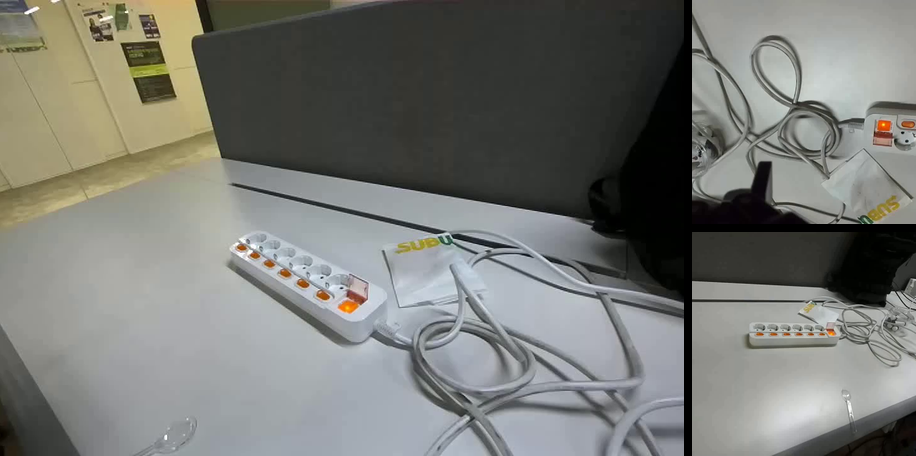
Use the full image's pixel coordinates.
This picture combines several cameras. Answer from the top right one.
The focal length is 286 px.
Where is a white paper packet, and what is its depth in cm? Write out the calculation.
Location: (865, 186)
Edges: (841, 165), (888, 214)
Size in pixels = sqrt((888 - 841)^2 + (214 - 165)^2) = 68 px
Actual size ≈ 14.9 cm
Depth = focal length * actual size / size in pixels = 286 * 14.9 / 68 = 62.7 cm
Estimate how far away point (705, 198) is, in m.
0.768
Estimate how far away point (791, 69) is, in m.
0.552
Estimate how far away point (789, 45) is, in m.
0.533
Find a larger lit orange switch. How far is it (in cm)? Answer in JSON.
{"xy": [883, 124], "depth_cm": 51.4}
